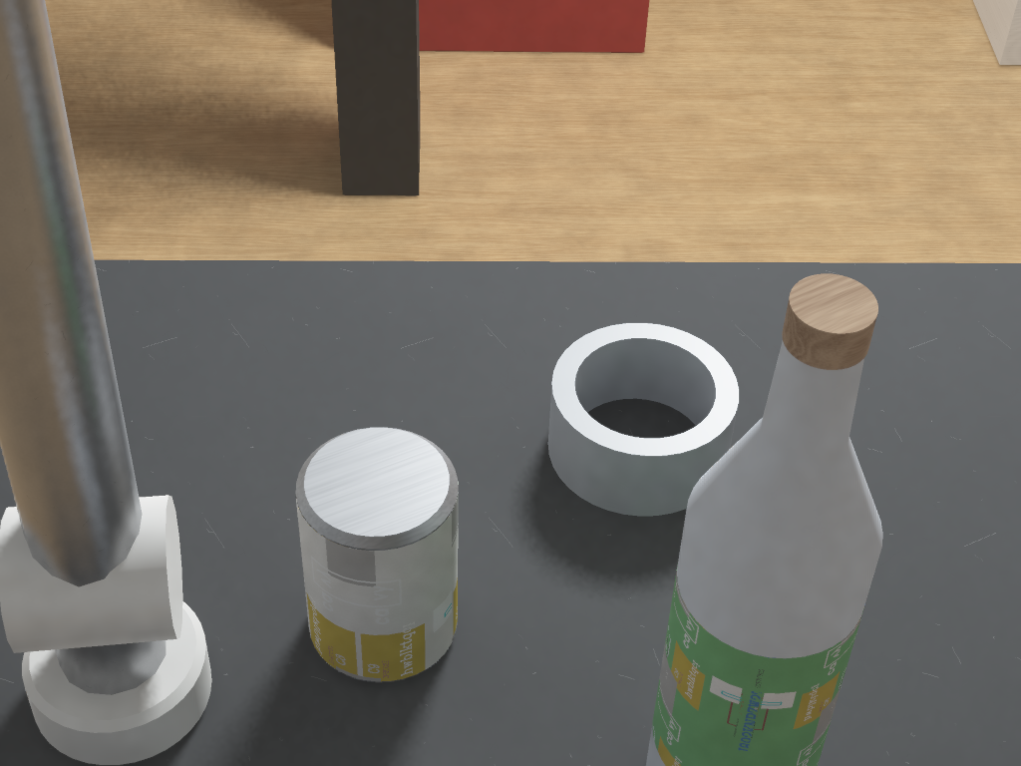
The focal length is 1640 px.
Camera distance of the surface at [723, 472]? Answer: ~24.3 inches
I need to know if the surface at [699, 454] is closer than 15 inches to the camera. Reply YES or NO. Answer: NO
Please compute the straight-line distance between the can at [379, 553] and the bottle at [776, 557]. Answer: ~7.8 inches
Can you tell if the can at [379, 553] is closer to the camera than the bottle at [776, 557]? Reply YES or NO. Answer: NO
